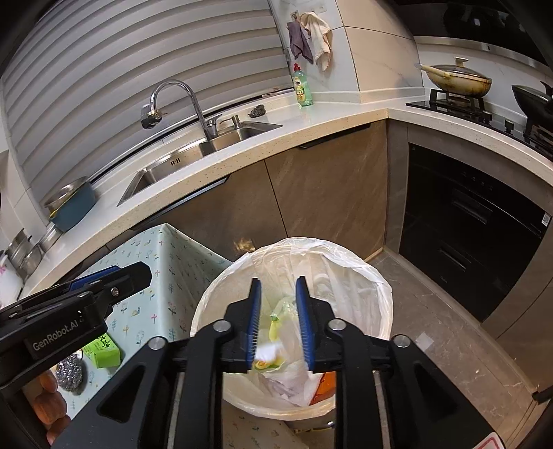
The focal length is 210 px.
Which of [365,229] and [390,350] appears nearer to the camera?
[390,350]

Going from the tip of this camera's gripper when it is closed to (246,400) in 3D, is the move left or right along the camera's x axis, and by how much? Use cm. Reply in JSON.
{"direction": "left", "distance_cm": 3.3}

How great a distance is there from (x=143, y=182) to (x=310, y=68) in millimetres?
943

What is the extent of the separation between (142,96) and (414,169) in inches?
48.35

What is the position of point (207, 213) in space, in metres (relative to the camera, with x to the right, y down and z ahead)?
(-0.188, -0.050, 0.551)

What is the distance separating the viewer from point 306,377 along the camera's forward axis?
0.810 ft

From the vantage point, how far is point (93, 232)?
1.397 feet

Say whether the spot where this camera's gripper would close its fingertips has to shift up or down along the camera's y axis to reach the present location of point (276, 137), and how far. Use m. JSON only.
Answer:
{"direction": "up", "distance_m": 0.279}

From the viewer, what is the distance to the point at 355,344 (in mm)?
65

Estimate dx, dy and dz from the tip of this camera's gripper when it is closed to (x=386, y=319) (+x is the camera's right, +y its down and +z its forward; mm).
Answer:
(115, 57, 65)

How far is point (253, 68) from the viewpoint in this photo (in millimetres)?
880

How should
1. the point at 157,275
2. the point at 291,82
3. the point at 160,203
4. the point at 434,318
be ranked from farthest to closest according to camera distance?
the point at 291,82 > the point at 434,318 > the point at 160,203 > the point at 157,275

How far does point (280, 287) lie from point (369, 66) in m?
0.910

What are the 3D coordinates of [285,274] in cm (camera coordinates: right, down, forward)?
(1.3, 7.0, 35.5)

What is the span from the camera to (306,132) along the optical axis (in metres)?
0.539

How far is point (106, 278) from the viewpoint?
92 millimetres

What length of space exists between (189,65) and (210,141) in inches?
17.52

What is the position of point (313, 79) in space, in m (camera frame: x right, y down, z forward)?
(0.177, -0.762, 0.861)

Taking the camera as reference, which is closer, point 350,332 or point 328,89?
point 350,332

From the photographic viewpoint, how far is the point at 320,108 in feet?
2.493

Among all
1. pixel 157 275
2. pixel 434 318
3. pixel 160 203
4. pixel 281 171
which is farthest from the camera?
pixel 434 318

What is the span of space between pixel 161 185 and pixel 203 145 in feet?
1.536

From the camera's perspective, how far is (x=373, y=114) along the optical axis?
596 mm

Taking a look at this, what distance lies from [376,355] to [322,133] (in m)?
0.603

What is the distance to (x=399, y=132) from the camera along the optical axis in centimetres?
63.1

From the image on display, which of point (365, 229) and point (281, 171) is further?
point (365, 229)

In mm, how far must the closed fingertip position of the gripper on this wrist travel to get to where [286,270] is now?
223
